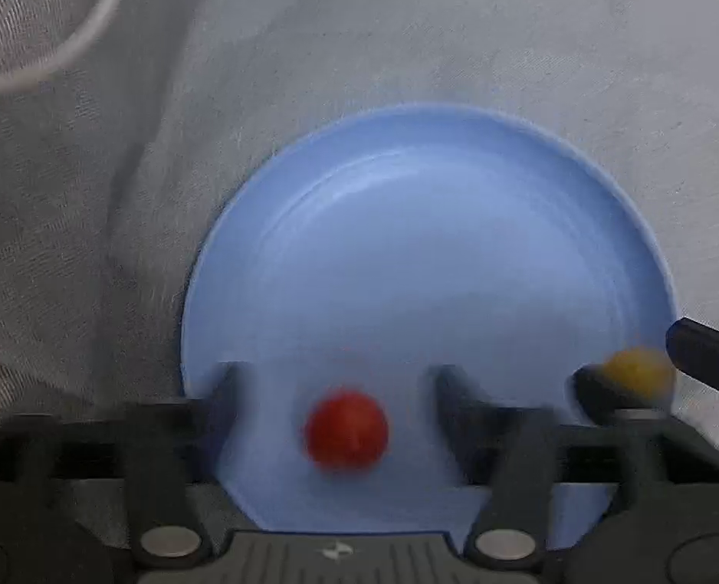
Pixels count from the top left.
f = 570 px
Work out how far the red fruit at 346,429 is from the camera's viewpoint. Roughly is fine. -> 8 inches
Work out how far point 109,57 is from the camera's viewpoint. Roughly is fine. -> 6 inches
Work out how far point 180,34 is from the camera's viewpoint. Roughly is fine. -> 9 inches
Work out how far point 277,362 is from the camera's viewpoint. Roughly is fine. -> 9 inches
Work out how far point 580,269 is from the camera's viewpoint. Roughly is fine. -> 9 inches
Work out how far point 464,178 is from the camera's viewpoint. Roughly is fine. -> 10 inches
